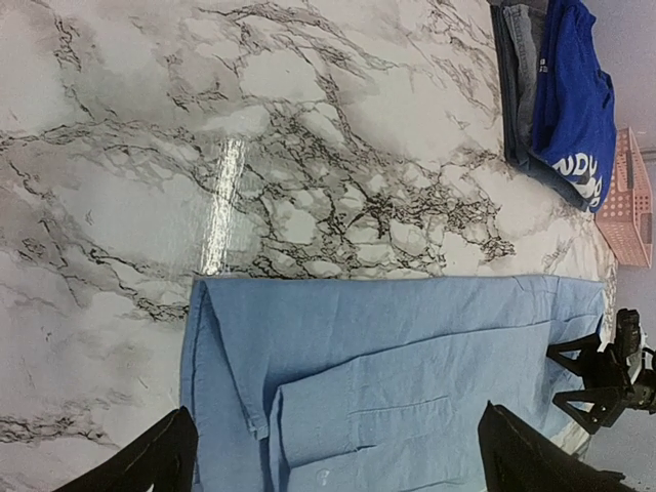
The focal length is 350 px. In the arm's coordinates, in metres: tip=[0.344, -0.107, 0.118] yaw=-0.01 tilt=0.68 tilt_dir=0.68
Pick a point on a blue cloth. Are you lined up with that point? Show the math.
Blue cloth: at (324, 384)
Spot straight below the gripper: (235, 344)
Error right in the picture ≈ 0.057 m
Error up in the picture ≈ -0.036 m
Picture right, in the arm's axes = (cos(yaw), sin(yaw)) = (cos(-0.01), sin(-0.01)) = (1.000, -0.010)
Picture up, in the arm's axes = (-sin(yaw), cos(yaw)) = (0.010, 1.000)
Move = error right · picture right + error up · picture up = 0.057 · (1.000, -0.010) + (-0.036) · (0.010, 1.000) = (0.057, -0.037) m
Goal = tip + move = (0.344, -0.107) + (0.057, -0.037) = (0.401, -0.144) m
Distance to move = √(0.057² + (-0.037)²) = 0.068 m
Lined up (within 0.02 m)? 0.068 ≥ 0.02, so no
